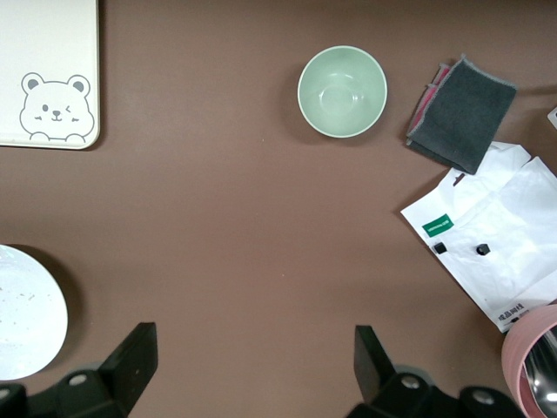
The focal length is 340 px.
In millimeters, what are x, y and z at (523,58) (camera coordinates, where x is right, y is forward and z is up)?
(359, 493, 224)

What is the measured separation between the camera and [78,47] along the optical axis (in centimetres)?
50.2

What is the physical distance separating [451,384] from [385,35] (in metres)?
0.570

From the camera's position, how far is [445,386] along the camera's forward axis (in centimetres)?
56.0

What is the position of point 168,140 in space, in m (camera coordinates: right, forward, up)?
(-0.174, 0.520, 0.108)

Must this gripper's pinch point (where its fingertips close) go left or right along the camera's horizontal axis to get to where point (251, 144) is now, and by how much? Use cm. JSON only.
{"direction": "left", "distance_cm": 3.5}

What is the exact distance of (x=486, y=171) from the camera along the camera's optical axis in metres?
0.508

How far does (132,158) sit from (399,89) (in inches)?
16.58

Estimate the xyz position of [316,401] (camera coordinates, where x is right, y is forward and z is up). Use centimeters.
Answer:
(6.0, 56.9, -32.4)

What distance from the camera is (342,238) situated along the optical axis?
533 mm

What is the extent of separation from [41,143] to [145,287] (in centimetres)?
27.8

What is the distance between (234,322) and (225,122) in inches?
12.67

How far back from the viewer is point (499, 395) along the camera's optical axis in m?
0.095

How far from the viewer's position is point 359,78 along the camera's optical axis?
1.574ft

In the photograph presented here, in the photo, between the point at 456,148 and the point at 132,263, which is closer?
the point at 456,148

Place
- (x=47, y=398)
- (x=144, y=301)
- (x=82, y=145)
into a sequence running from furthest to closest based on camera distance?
(x=144, y=301) > (x=82, y=145) > (x=47, y=398)

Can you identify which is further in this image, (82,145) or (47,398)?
(82,145)

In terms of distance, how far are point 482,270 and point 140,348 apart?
0.546 meters

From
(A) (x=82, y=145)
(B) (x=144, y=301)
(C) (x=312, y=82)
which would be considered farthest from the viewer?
(B) (x=144, y=301)

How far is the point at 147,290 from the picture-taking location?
0.550 metres

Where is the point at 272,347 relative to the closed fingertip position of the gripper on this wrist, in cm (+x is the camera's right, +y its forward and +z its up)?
(-0.2, 39.4, -16.7)

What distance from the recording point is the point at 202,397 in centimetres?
57.2

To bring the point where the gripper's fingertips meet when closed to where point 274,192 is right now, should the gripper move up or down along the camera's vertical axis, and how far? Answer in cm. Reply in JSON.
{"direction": "up", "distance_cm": 8.7}

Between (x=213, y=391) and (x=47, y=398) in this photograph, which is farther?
(x=213, y=391)

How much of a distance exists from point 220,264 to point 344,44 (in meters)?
0.386

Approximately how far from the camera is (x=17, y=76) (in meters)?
0.509

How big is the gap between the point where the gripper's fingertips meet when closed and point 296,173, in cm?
37.8
